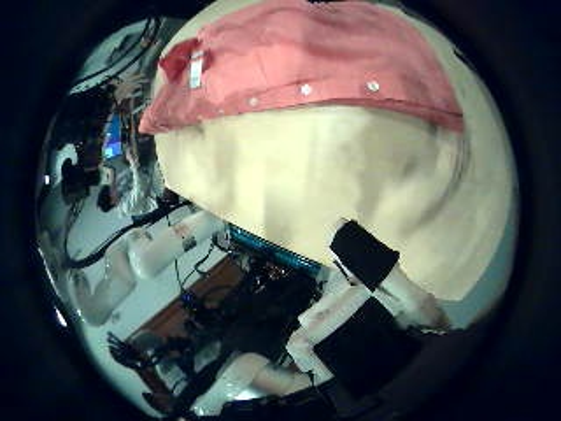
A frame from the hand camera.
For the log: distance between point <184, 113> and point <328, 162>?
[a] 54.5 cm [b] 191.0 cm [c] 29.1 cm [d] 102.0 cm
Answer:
[c]
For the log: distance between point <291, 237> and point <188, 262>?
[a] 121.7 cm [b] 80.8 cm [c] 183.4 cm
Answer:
[c]
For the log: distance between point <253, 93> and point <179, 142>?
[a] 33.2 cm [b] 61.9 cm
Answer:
[a]
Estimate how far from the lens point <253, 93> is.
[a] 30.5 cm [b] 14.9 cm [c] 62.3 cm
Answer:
[b]
